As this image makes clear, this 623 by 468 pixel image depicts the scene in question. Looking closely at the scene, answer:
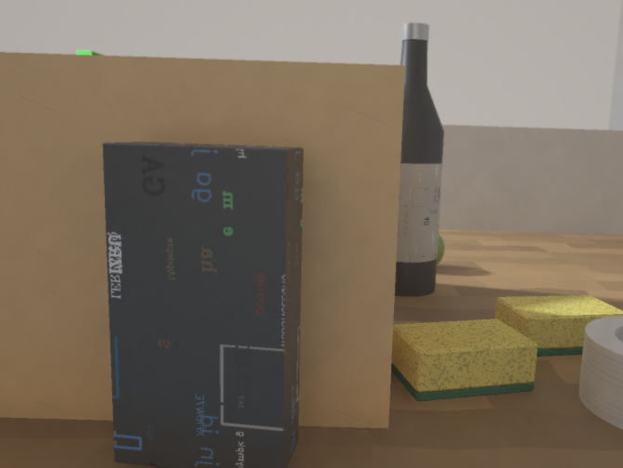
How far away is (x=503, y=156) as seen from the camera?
3.670 ft

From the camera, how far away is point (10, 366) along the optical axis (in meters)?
0.38

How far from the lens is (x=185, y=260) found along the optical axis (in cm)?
30.5

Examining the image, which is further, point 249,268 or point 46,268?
point 46,268

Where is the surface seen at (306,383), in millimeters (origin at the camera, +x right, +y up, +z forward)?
(-3, -92, 369)

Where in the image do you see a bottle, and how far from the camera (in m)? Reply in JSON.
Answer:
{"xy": [418, 172], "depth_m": 0.647}

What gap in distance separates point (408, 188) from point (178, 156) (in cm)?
39.3

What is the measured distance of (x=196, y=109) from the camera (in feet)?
1.13

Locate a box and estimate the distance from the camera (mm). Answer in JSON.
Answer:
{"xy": [204, 303], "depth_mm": 307}

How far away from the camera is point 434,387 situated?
0.41m

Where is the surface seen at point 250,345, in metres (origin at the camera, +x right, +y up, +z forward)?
(-0.031, -0.057, 0.306)

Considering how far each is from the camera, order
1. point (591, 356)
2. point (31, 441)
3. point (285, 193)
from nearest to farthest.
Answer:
point (285, 193) < point (31, 441) < point (591, 356)

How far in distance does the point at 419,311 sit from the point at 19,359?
37.6 cm

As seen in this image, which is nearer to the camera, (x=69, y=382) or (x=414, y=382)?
(x=69, y=382)

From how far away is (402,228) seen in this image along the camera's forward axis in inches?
25.93

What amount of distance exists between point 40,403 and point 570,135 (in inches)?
40.35

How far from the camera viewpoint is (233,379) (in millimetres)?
311

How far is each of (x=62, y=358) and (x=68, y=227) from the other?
8.2 centimetres

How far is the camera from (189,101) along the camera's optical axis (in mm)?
345

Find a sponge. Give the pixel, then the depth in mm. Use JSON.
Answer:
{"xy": [463, 359], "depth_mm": 408}
